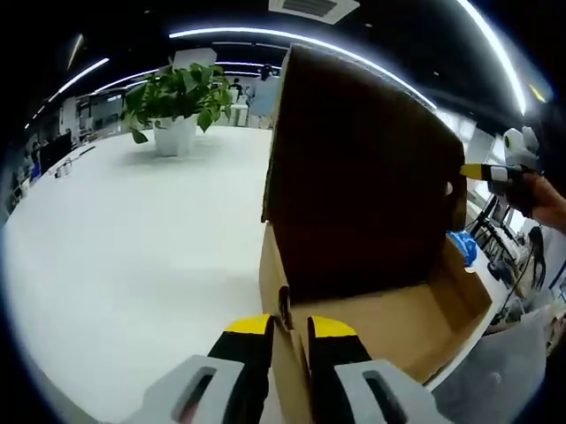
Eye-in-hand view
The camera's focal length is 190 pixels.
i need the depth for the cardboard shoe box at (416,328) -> Roughly 0.166 m.
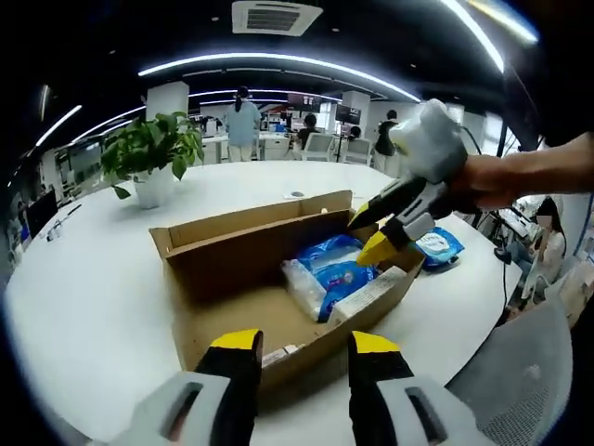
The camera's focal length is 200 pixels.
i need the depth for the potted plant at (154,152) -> Roughly 0.359 m.
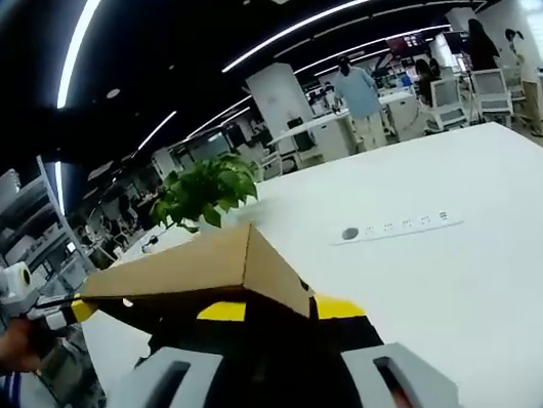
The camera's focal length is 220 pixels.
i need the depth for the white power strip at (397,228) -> Roughly 0.388 m.
